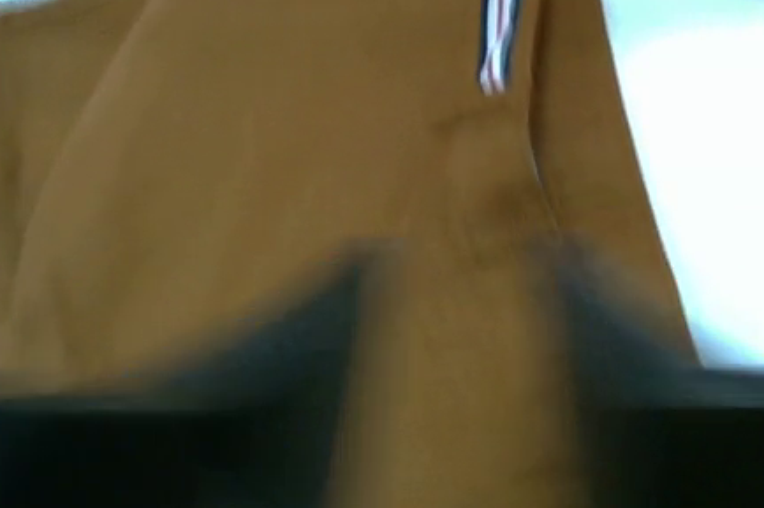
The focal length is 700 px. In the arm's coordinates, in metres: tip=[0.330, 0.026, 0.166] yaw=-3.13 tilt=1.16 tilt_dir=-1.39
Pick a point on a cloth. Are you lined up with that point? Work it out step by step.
Cloth: pixel (358, 48)
Where the gripper would land if lowered vertically: (600, 285)
Error right in the picture ≈ -0.106 m
Error up in the picture ≈ 0.112 m
Picture right, in the arm's axes = (cos(yaw), sin(yaw)) = (cos(-3.13), sin(-3.13)) = (-1.000, -0.012)
Picture up, in the arm's axes = (-sin(yaw), cos(yaw)) = (0.012, -1.000)
Move = error right * picture right + error up * picture up = -0.106 * (-1.000, -0.012) + 0.112 * (0.012, -1.000) = (0.107, -0.111) m
New position = tip + move = (0.330, 0.026) + (0.107, -0.111) = (0.437, -0.085) m
Distance to move = sqrt(0.107^2 + (-0.111)^2) = 0.154 m
Lined up (within 0.02 m)? 0.154 >= 0.02, so no
